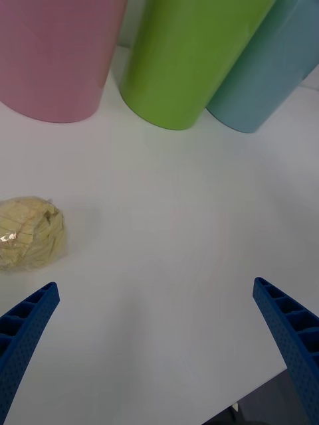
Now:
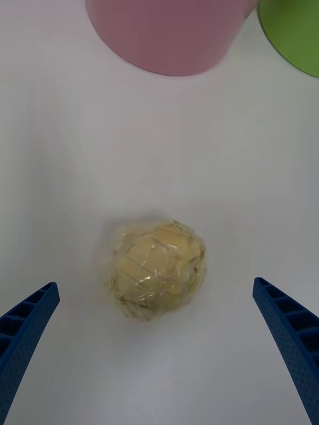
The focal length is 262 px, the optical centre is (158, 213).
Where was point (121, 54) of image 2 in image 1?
[13, 108]
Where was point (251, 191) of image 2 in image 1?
[113, 193]
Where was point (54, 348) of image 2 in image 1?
out of view
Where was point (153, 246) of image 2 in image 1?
[14, 204]
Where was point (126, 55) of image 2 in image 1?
[16, 108]
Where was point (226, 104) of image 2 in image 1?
[95, 141]
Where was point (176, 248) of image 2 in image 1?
[32, 204]
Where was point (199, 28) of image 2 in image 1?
[62, 90]
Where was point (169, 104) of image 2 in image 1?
[49, 139]
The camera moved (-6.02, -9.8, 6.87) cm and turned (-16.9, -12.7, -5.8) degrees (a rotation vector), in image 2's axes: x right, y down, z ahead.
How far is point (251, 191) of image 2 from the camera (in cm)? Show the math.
Same point in image 1: (113, 193)
Lens distortion: small
Corrected for the turn = (113, 193) rotated by (16.9, 12.7, 5.8) degrees = (177, 110)
Shift in y = 110 - 191 = -81 px
Pixels from centre = 110 - 213 = -103 px
Depth = (focal length * move down - pixels from centre * move ahead) / shift = (262 * (-9.8) - (-103) * 6.87) / (-81) = (-2567.6 - (-707.61)) / (-81) = -1859.99 / (-81) = 23.0 cm
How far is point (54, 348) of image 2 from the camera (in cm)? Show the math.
Same point in image 1: out of view, so can't triangulate
Depth ≈ 15.8 cm
